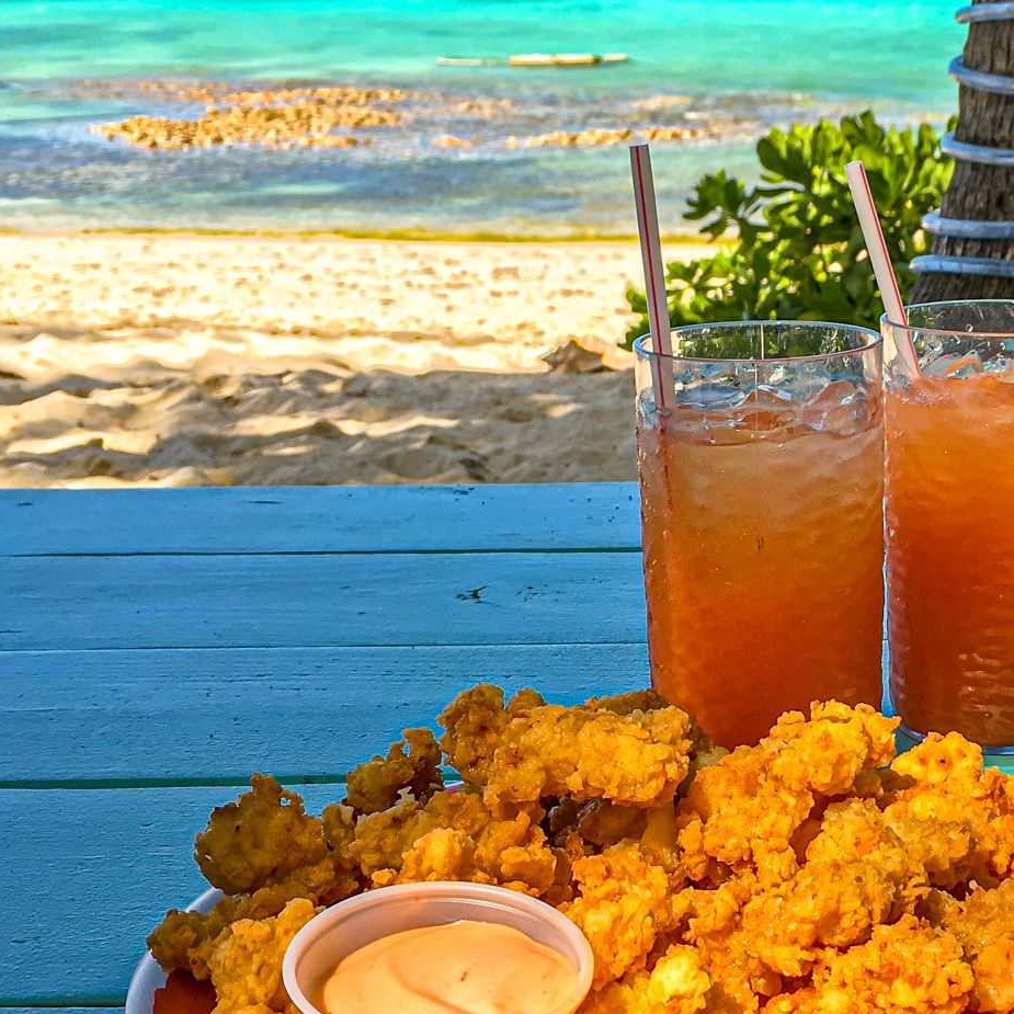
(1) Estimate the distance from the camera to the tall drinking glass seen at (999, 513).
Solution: about 85 cm
